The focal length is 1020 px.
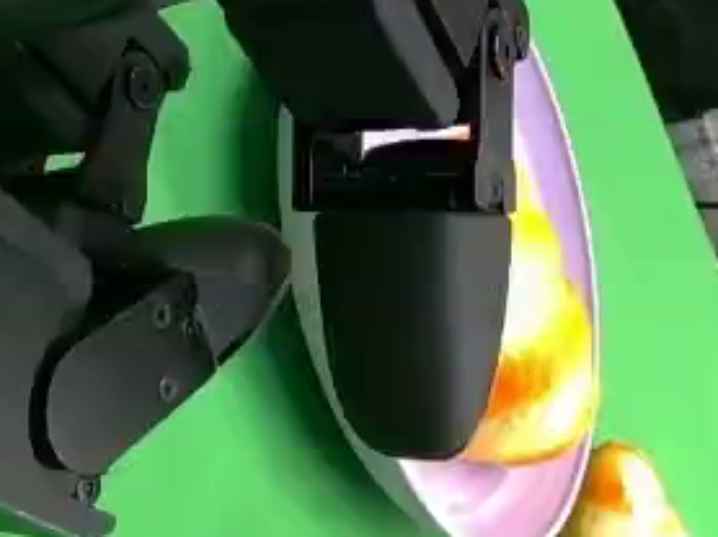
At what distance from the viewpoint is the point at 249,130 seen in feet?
0.84

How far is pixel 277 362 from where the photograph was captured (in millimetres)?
251

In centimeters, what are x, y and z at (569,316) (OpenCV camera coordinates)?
(6.0, 1.3, 28.9)

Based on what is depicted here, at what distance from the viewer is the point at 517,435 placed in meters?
0.28

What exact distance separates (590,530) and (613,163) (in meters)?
0.23

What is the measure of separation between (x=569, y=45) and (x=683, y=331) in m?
0.20

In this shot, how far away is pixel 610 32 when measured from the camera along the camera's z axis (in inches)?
22.85

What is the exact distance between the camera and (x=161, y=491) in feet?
0.69

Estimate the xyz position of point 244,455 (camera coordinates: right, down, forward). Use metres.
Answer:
(-0.026, 0.042, 0.234)

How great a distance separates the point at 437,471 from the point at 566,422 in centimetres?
4.0

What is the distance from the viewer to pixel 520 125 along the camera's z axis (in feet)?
1.27

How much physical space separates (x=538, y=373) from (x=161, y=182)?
0.12 meters

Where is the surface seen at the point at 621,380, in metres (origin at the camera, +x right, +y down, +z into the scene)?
(0.121, 0.052, 0.473)

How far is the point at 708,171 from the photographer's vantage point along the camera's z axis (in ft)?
3.53

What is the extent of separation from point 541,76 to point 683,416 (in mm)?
261

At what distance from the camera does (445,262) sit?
141mm

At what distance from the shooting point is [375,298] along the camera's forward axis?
0.477 feet
